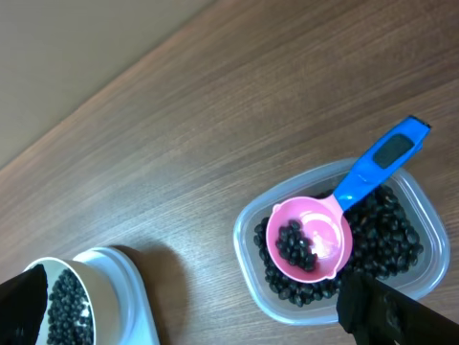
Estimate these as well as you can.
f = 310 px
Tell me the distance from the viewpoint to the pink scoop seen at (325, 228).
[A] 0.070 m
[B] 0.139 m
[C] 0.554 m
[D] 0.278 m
D
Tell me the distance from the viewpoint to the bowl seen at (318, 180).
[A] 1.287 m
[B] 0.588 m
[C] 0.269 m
C
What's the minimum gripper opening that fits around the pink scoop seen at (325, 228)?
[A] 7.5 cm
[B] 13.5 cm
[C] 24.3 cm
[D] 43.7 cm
A
